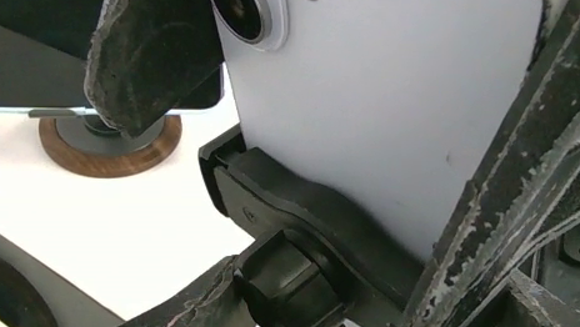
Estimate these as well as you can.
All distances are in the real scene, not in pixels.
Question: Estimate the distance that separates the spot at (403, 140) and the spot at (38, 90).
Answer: The real-world distance between the spot at (403, 140) and the spot at (38, 90) is approximately 0.299 m.

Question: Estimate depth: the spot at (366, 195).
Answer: The camera sees the spot at (366, 195) at a depth of 0.106 m.

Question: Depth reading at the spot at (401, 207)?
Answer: In camera coordinates, the spot at (401, 207) has a depth of 0.100 m.

